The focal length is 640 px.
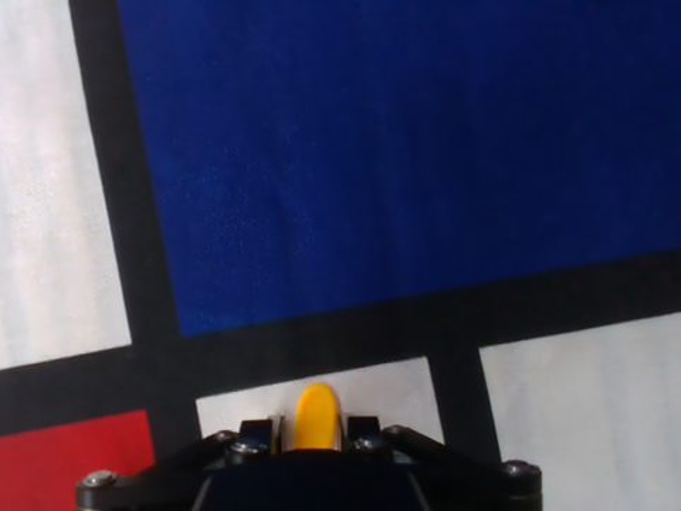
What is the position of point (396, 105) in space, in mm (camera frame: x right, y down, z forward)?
(23, -63, 269)

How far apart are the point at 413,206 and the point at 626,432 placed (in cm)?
12.6

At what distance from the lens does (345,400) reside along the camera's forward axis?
267 mm

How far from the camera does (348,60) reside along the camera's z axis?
0.270 metres

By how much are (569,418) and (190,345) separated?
159 millimetres

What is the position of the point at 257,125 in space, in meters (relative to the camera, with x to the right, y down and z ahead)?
(-0.035, -0.055, 0.269)

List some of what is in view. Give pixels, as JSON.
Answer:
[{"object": "orange handle", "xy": [317, 418]}]

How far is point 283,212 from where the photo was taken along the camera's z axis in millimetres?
269

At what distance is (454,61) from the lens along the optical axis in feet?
0.884

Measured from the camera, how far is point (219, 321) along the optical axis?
0.268 m

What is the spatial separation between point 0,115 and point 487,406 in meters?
0.238

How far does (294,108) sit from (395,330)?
0.102 m

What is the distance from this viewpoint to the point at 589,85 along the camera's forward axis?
0.269 m

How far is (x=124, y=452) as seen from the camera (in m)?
0.266

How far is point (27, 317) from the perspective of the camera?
268 millimetres
